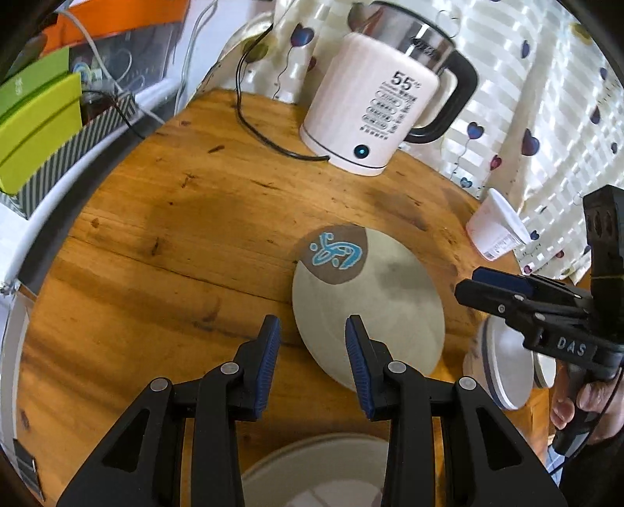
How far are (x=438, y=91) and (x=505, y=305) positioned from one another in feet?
1.185

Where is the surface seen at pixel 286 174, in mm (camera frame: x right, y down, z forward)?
(-27, -97, 257)

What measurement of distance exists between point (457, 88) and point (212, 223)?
15.08 inches

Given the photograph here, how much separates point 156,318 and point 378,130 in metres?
0.300

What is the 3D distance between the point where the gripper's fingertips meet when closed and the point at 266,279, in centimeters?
6.4

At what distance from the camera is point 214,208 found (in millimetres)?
198

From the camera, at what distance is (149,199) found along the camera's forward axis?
0.177 metres

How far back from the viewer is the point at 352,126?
256 millimetres

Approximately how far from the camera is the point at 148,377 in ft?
0.372

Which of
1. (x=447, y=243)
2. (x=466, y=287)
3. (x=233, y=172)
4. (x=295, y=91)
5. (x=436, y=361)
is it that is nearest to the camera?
(x=466, y=287)

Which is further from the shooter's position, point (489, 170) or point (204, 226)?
point (489, 170)

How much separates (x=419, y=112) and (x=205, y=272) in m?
0.312

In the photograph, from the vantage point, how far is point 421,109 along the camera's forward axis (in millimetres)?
239

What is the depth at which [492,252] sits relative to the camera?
325 millimetres

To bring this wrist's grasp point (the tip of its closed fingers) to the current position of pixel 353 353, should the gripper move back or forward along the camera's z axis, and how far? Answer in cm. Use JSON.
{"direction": "back", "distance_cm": 3.2}

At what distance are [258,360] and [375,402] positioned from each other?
0.144 feet

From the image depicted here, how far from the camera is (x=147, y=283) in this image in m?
0.144

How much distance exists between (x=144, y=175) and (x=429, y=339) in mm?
315

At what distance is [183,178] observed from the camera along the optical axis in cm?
20.3

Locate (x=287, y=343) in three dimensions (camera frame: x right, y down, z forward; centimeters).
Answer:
(-1.6, 5.8, 16.2)

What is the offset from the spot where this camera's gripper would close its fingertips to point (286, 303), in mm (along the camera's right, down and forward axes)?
(-18, -3, 48)

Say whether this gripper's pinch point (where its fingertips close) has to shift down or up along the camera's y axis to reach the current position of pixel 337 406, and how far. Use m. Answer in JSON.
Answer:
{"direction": "down", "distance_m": 0.069}

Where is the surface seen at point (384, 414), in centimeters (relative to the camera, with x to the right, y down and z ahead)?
(2.5, 5.1, 6.6)

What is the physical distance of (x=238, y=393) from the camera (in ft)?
0.220

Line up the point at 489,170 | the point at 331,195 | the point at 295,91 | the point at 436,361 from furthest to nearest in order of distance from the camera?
the point at 489,170, the point at 295,91, the point at 331,195, the point at 436,361

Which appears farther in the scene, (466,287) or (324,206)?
(324,206)
